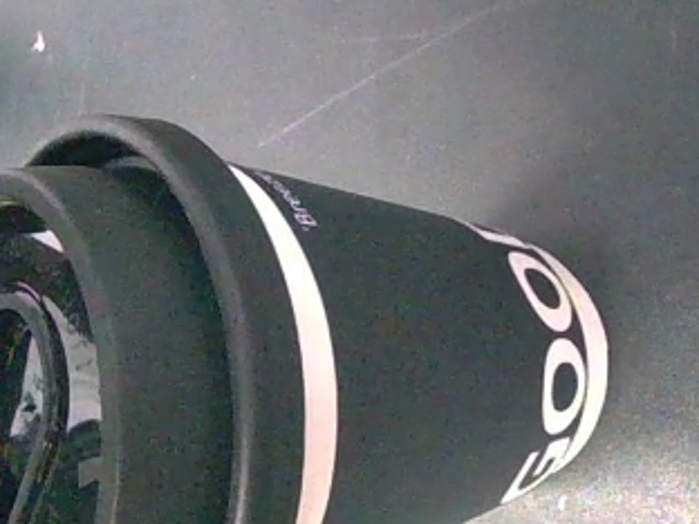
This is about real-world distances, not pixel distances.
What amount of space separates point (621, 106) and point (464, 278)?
0.068 meters

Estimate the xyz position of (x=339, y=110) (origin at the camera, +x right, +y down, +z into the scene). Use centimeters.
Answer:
(-0.2, -4.4, 26.3)

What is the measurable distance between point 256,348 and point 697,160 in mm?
114

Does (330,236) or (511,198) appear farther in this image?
(511,198)

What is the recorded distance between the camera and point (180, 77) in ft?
1.068

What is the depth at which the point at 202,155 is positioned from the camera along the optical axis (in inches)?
5.10

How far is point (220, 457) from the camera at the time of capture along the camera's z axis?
0.372 feet

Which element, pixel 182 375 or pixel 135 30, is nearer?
pixel 182 375

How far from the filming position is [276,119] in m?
0.284

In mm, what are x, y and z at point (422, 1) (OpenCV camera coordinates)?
(20, -70, 239)

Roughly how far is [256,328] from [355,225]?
3.5cm

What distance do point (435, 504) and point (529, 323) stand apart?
4.0 cm

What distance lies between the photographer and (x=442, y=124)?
0.233m

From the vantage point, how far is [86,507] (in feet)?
0.403

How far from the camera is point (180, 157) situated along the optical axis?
0.414 feet

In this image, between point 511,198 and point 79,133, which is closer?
point 79,133

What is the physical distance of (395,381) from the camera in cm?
13.1

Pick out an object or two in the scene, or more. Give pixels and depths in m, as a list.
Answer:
- black paper cup [404, 359]: 0.133 m
